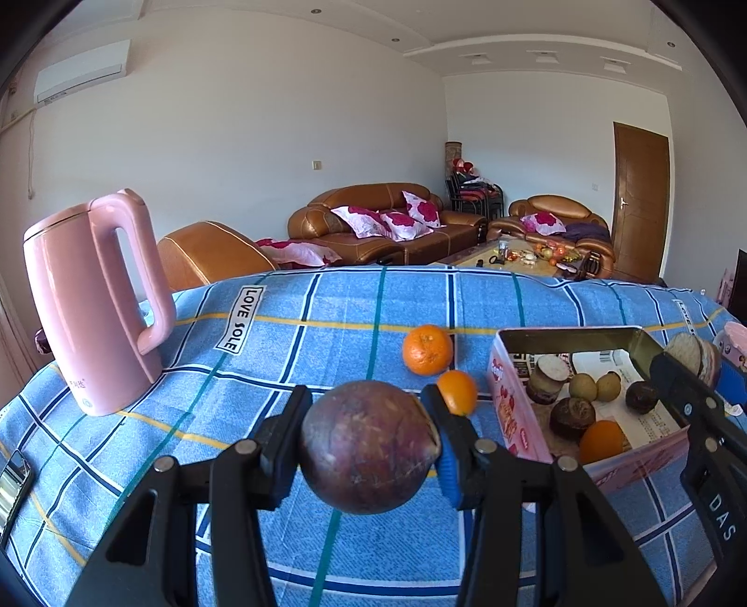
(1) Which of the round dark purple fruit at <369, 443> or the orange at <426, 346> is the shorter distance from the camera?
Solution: round dark purple fruit
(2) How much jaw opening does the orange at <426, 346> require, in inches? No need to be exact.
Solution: 2
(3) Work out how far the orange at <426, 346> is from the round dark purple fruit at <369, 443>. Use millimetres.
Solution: 172
